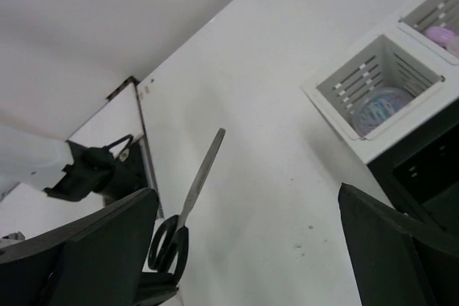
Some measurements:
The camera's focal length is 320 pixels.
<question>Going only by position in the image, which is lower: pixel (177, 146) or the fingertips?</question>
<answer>the fingertips</answer>
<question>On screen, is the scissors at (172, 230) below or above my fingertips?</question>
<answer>below</answer>
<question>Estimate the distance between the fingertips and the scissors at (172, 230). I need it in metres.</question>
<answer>0.173 m</answer>
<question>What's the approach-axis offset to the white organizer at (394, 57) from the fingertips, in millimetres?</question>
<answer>171 mm</answer>
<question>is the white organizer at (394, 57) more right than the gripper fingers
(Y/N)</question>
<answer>Y</answer>
